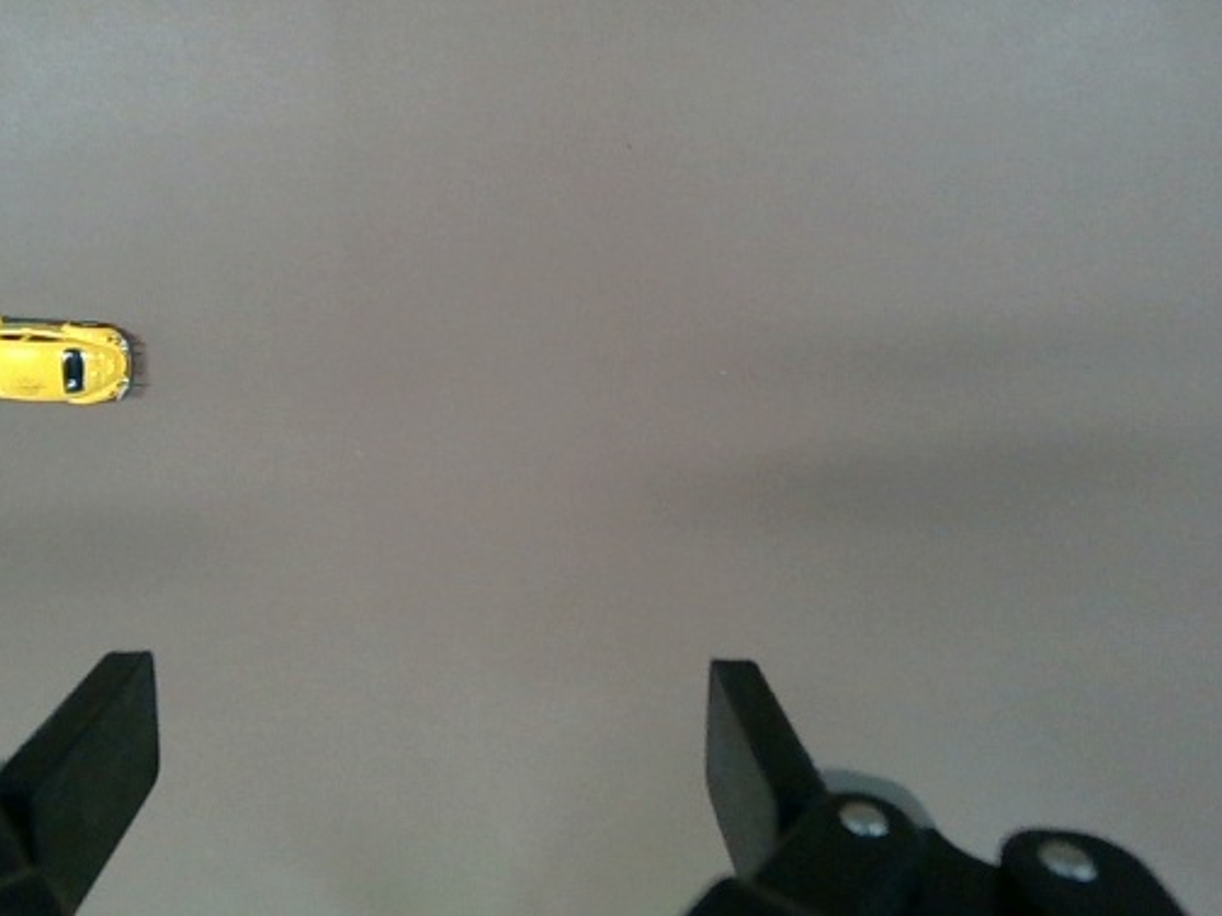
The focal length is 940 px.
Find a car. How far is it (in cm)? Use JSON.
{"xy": [35, 360], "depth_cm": 52.4}
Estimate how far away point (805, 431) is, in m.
0.549
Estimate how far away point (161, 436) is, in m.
0.564
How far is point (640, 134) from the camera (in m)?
0.521
